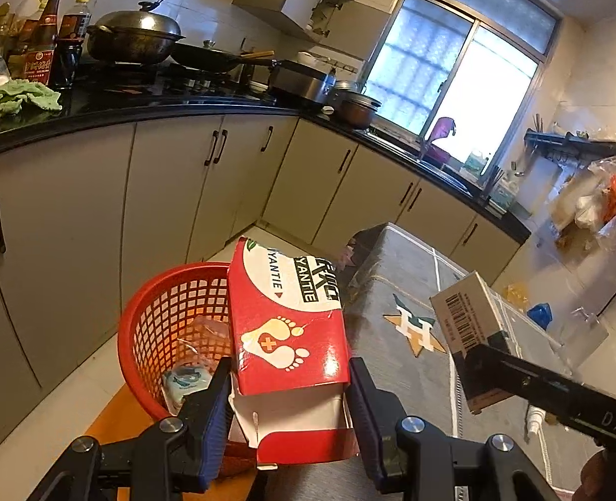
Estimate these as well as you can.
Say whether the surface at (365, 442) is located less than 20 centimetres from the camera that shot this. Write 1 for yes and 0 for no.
1
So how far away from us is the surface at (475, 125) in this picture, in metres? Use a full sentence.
The surface at (475, 125) lies at roughly 1.818 metres from the camera.
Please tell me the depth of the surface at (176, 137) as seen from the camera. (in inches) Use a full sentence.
Along the camera's viewing axis, the surface at (176, 137) is 29.7 inches out.
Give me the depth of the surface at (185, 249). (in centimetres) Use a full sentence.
Measured from the camera, the surface at (185, 249) is 116.6 centimetres away.
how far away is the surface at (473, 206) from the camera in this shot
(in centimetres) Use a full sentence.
In camera coordinates, the surface at (473, 206) has a depth of 147.7 centimetres.
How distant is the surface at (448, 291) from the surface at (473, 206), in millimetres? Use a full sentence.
A straight line from the surface at (473, 206) to the surface at (448, 291) would be 1562 millimetres long.
